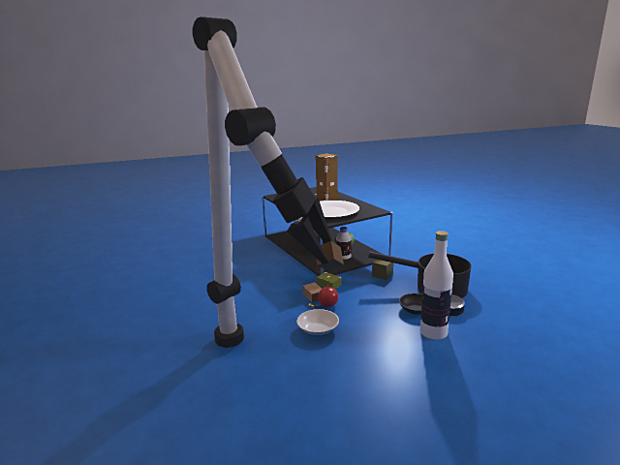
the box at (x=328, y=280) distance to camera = 145.8 centimetres
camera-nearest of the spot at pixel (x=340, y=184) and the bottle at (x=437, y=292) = the bottle at (x=437, y=292)
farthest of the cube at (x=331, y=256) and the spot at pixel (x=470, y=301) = the spot at pixel (x=470, y=301)
